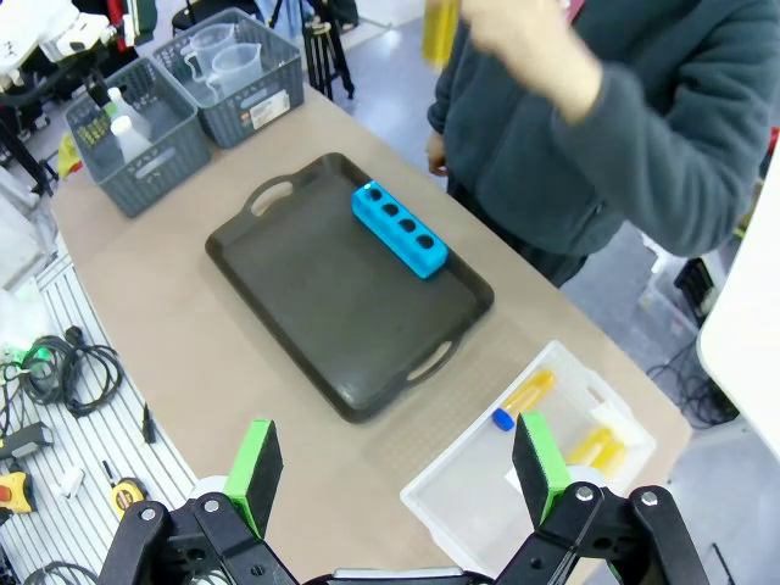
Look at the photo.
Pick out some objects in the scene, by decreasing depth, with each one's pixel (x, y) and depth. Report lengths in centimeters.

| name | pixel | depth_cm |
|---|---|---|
| black tripod | [326, 57] | 153.3 |
| black cable | [700, 396] | 146.3 |
| black cable | [48, 373] | 72.6 |
| gray plastic basket | [229, 121] | 72.5 |
| white plastic bottle | [121, 107] | 69.2 |
| gray plastic basket | [179, 148] | 68.5 |
| white plastic bottle | [131, 141] | 66.5 |
| dark brown serving tray | [349, 312] | 65.1 |
| blue tube rack | [413, 243] | 63.5 |
| yellow tape measure | [127, 491] | 62.1 |
| white plastic tray | [479, 518] | 53.9 |

